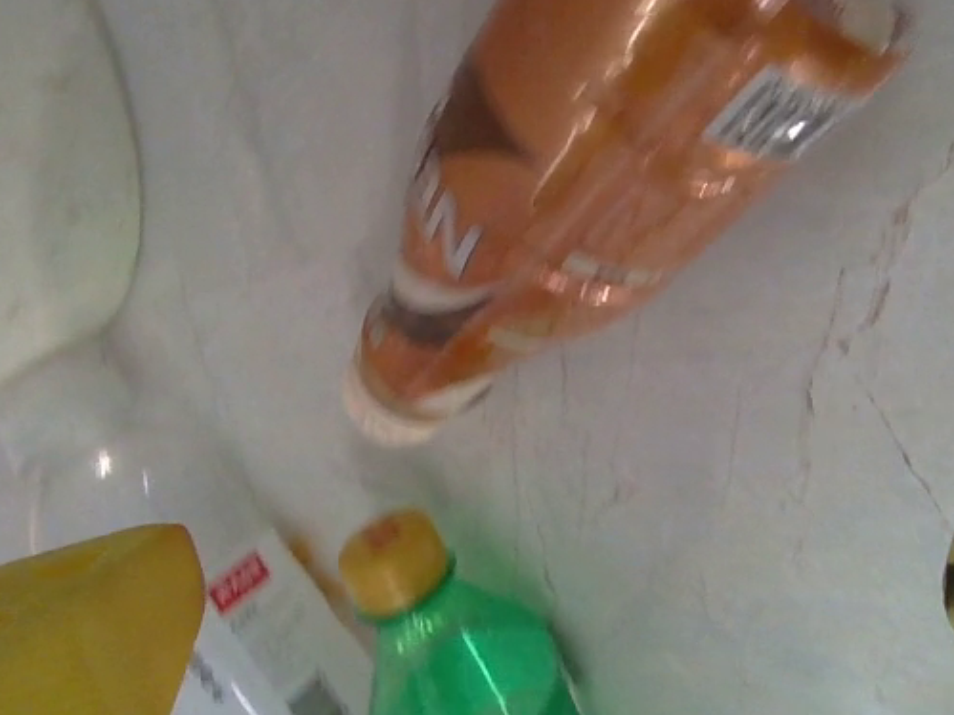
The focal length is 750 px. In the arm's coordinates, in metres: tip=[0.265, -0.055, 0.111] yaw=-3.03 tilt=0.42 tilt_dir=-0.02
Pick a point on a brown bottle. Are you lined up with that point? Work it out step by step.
Brown bottle: pixel (608, 125)
Spot straight below the gripper: (738, 273)
Error right in the image ≈ -0.009 m
Error up in the image ≈ 0.046 m
Image right, in the arm's axes = (cos(yaw), sin(yaw)) = (cos(-3.03), sin(-3.03)) = (-0.994, -0.111)
Image up, in the arm's axes = (-sin(yaw), cos(yaw)) = (0.111, -0.994)
Move = error right · image right + error up · image up = -0.009 · (-0.994, -0.111) + 0.046 · (0.111, -0.994) = (0.014, -0.045) m
Target = tip + move = (0.265, -0.055) + (0.014, -0.045) = (0.279, -0.100) m
Distance to move = √(0.014² + (-0.045)²) = 0.047 m
Lined up (within 0.02 m)? 0.047 ≥ 0.02, so no
